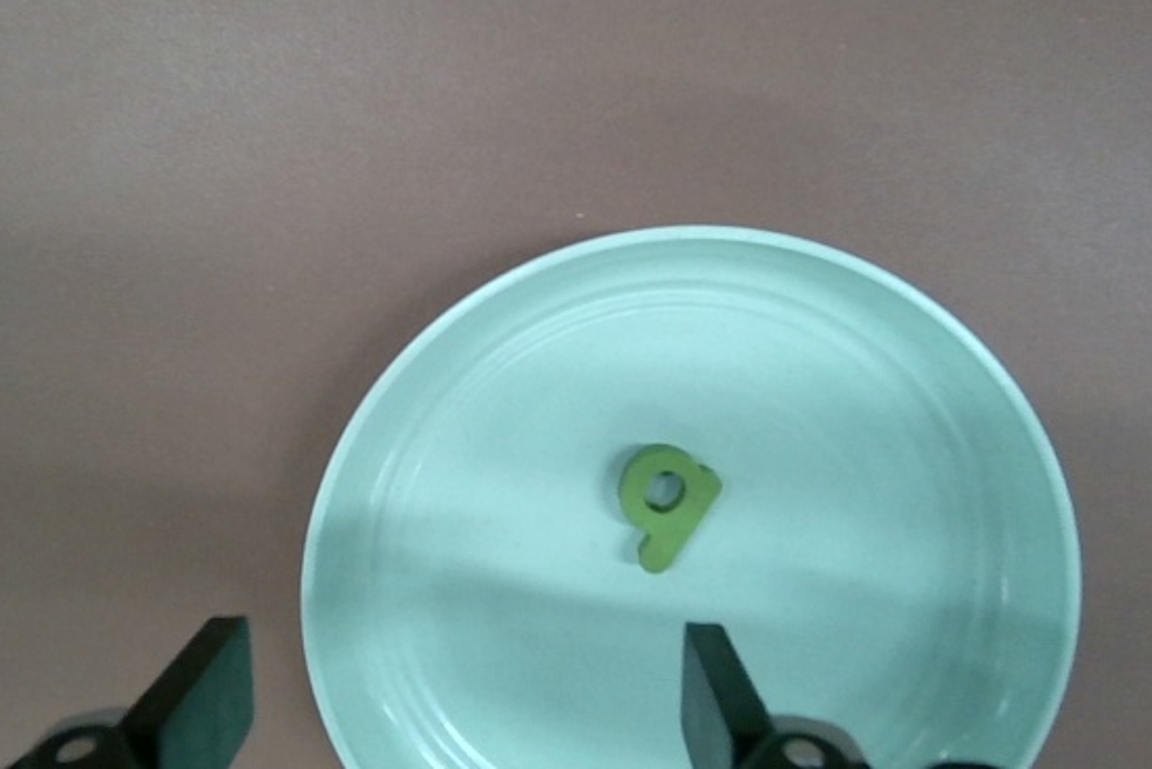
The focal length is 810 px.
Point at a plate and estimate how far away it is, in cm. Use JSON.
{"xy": [882, 558], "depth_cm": 22.3}
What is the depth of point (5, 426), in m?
0.23
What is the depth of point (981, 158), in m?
0.22
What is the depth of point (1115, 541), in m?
0.23
